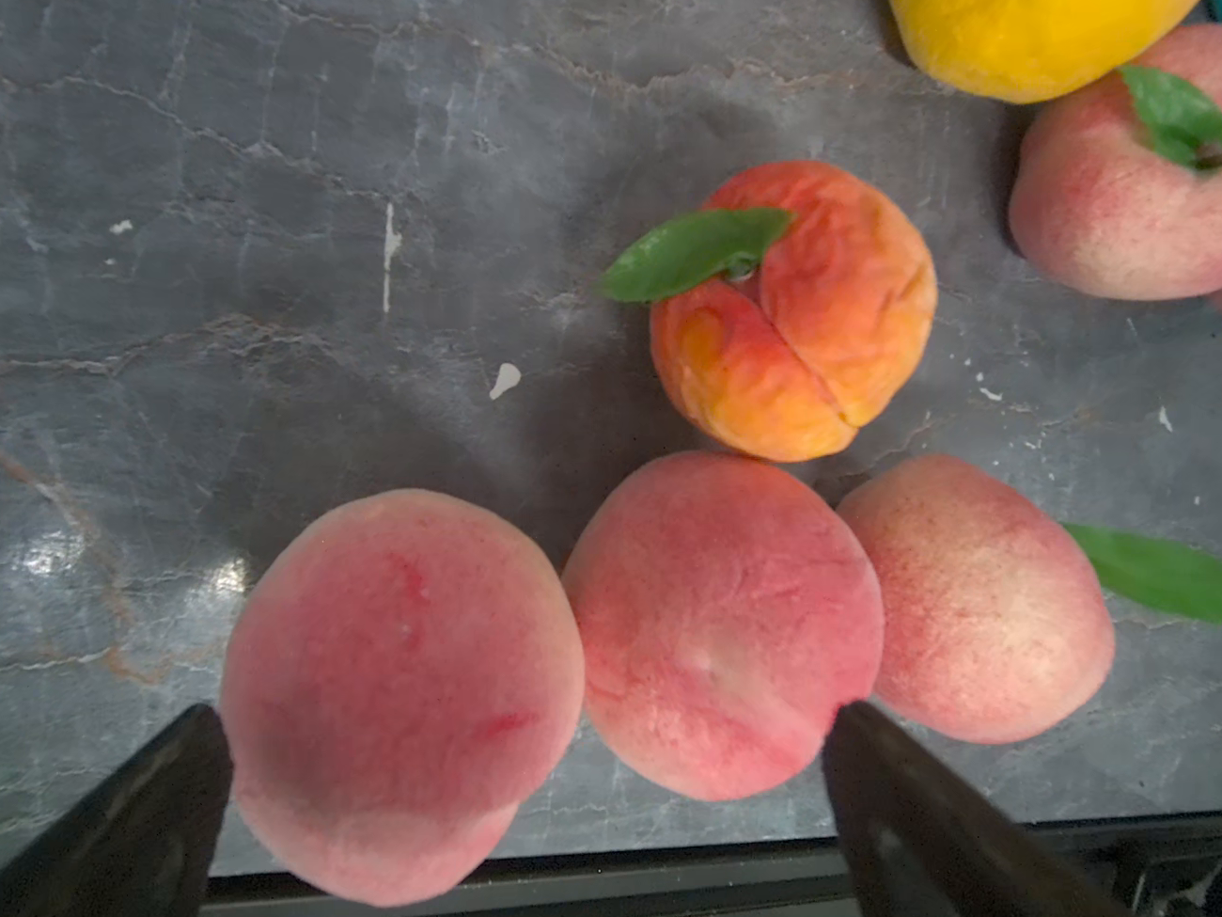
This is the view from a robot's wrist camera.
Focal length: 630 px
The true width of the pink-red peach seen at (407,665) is 60 millimeters.
